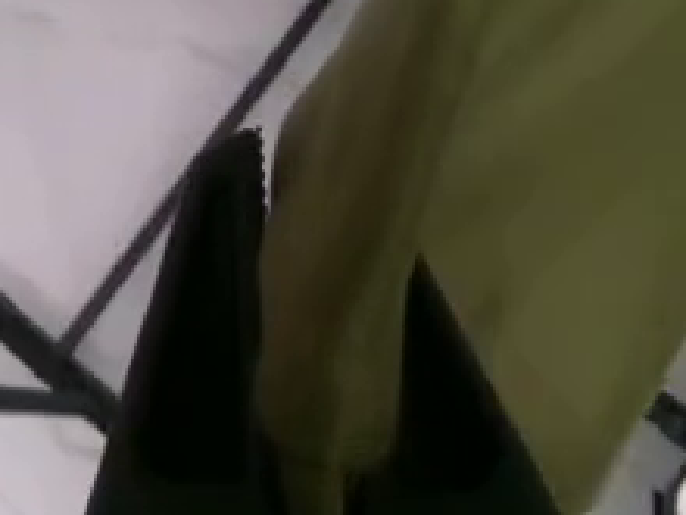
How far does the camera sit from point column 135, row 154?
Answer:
1112 mm
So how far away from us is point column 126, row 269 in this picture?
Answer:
1086 mm
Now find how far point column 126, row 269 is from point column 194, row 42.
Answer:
270 mm
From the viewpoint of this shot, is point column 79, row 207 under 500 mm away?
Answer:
no
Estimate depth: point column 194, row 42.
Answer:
1126 mm
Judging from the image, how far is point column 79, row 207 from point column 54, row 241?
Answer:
48 mm
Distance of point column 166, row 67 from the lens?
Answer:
1127 mm
